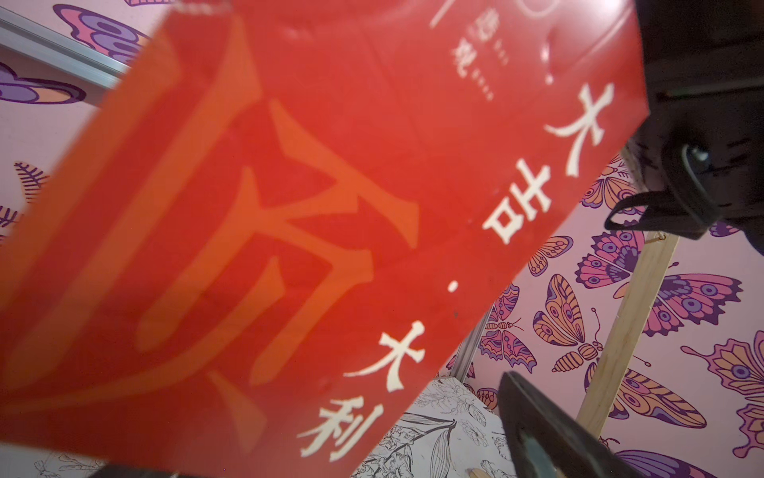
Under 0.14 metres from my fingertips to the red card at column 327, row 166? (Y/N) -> Y.
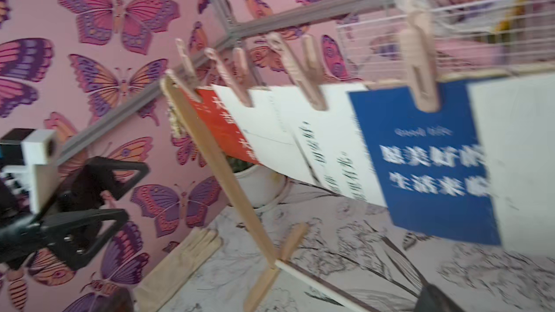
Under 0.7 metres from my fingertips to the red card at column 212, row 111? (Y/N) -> Y.
